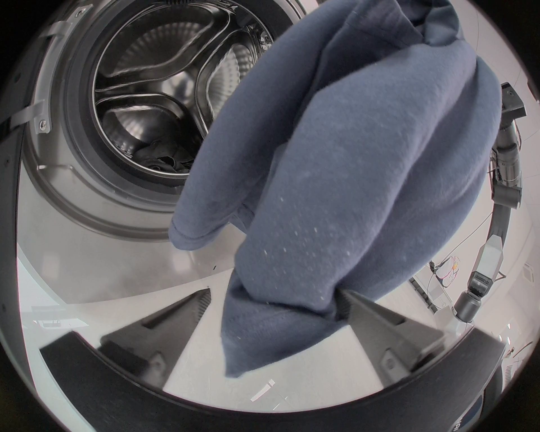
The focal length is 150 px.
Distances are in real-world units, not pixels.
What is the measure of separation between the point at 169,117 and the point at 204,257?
384mm

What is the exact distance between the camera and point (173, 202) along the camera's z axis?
190mm

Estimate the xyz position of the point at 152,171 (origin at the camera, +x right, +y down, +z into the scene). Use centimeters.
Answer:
(-19.6, -7.4, 19.7)

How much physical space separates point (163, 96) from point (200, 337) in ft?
2.05

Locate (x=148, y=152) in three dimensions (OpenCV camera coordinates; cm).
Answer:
(-27.8, -14.5, 25.9)

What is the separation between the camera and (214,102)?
1.147 feet

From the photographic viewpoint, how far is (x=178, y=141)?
0.32 meters

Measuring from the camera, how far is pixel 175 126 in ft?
1.07

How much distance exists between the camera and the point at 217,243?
12.73 inches

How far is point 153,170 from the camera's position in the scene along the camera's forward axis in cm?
20.1

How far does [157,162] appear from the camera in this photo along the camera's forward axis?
220 mm

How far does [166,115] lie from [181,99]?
0.06m

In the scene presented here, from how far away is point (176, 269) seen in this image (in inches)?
11.66

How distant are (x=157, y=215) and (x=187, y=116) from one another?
32.2cm
